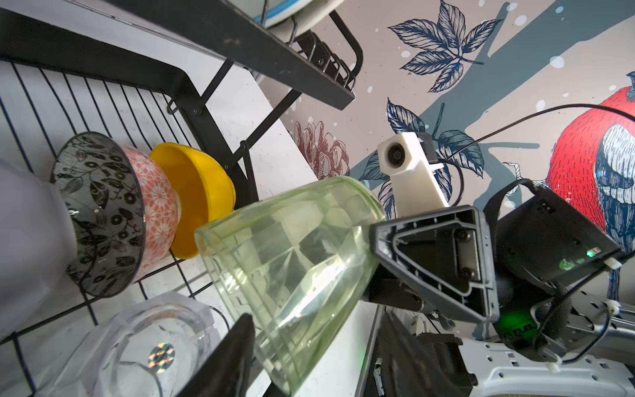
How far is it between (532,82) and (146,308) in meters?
0.682

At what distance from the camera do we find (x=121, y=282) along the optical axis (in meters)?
0.174

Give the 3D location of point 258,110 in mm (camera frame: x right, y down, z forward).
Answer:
(-153, -207, 593)

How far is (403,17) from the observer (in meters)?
0.529

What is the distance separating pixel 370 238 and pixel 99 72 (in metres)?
0.369

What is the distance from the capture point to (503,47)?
18.05 inches

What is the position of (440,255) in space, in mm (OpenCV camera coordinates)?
(83, 39, 150)

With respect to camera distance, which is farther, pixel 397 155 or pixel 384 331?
pixel 397 155

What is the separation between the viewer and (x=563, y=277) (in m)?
0.170

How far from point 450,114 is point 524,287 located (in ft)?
1.399

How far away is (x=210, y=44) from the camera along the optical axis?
0.278 ft

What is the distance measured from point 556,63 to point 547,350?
1.657 feet

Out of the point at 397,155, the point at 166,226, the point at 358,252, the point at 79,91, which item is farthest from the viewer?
the point at 79,91

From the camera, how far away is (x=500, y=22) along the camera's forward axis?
454mm

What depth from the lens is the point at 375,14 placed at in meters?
0.555

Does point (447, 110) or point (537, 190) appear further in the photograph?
point (447, 110)

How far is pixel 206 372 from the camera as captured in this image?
64 millimetres
